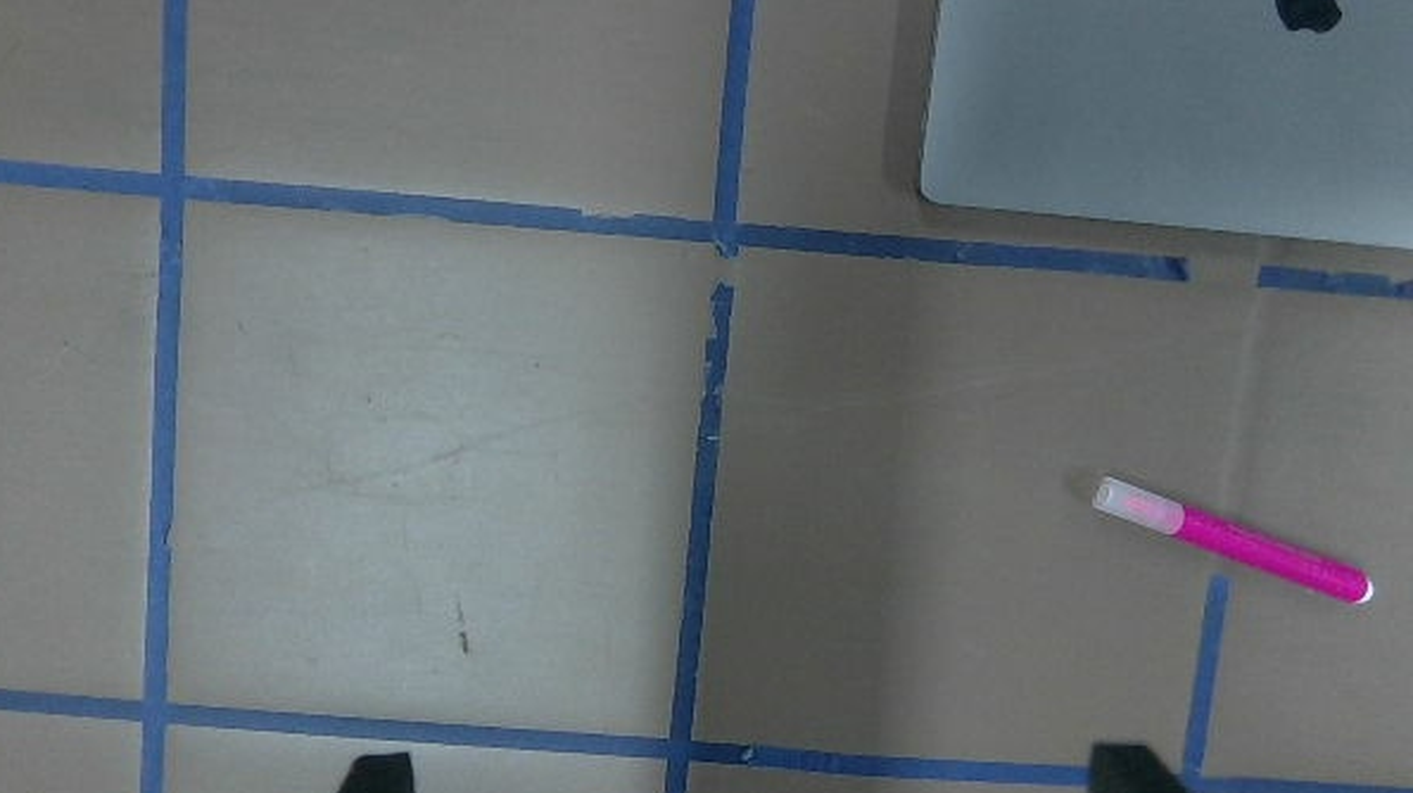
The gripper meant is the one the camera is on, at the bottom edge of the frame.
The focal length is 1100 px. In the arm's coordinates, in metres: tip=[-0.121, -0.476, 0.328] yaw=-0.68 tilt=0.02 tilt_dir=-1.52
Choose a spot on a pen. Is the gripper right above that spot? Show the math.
Pen: at (1231, 542)
Spot straight below the gripper: (676, 415)
Gap right in the image ≈ 0.248 m
Gap up in the image ≈ -0.059 m
Image right, in the arm's axes = (cos(yaw), sin(yaw)) = (cos(-0.68), sin(-0.68)) = (0.778, -0.629)
Image up, in the arm's axes = (-sin(yaw), cos(yaw)) = (0.629, 0.778)
Move = gap right · image right + gap up · image up = 0.248 · (0.778, -0.629) + (-0.059) · (0.629, 0.778) = (0.156, -0.202) m
Goal = tip + move = (-0.121, -0.476) + (0.156, -0.202) = (0.035, -0.678) m
Distance to move = √(0.156² + (-0.202)²) = 0.255 m
Lined up (within 0.02 m)? 0.255 ≥ 0.02, so no
